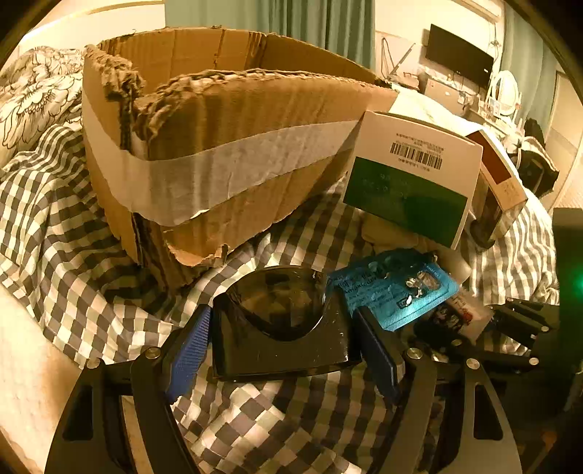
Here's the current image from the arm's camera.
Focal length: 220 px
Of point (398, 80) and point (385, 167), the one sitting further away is point (398, 80).
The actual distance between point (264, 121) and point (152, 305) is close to 0.151 metres.
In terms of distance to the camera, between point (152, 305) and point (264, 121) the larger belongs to point (152, 305).
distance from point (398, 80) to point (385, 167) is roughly 2.029 metres
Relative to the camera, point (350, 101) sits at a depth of 0.105 metres.
